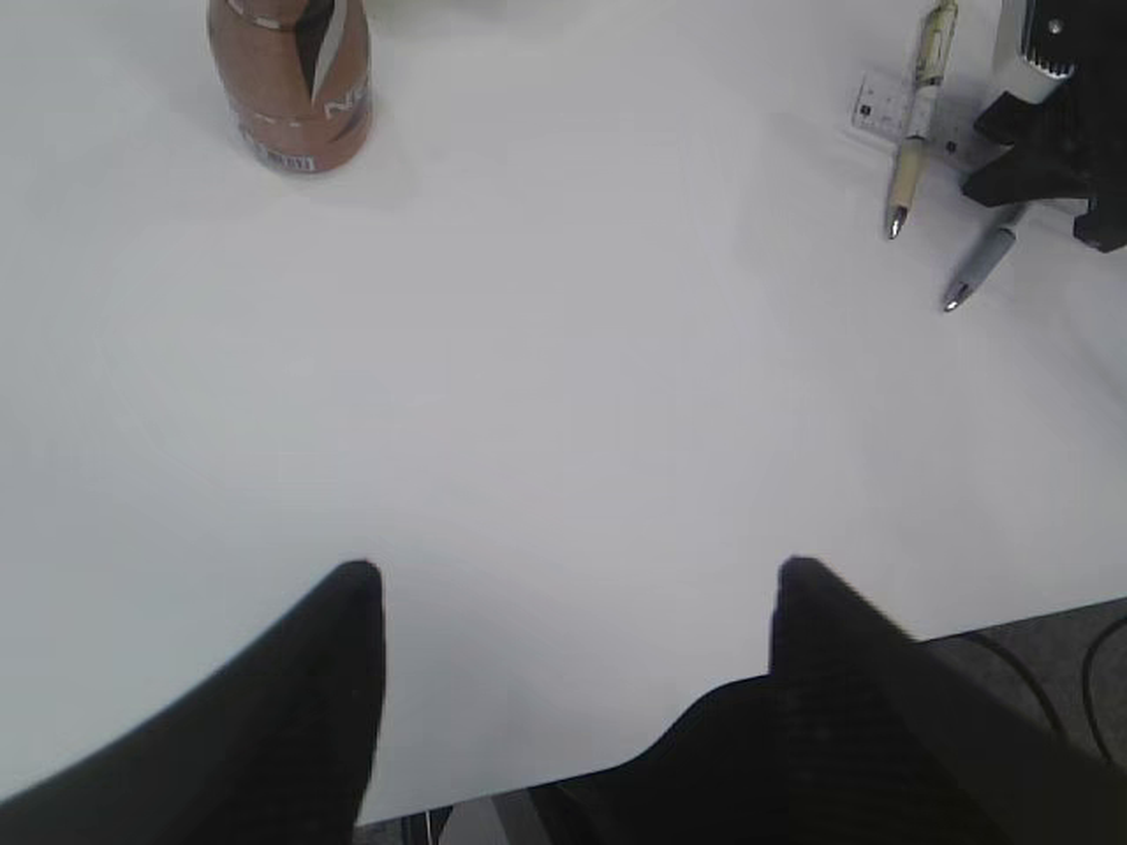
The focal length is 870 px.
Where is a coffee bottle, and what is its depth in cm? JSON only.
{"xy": [291, 80], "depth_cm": 31.0}
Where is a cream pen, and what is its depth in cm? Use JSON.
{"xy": [916, 132], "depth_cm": 46.2}
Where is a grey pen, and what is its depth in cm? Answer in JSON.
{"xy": [978, 268], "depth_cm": 45.8}
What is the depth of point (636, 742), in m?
0.386
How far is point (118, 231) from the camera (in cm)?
36.8
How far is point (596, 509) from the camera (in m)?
0.397
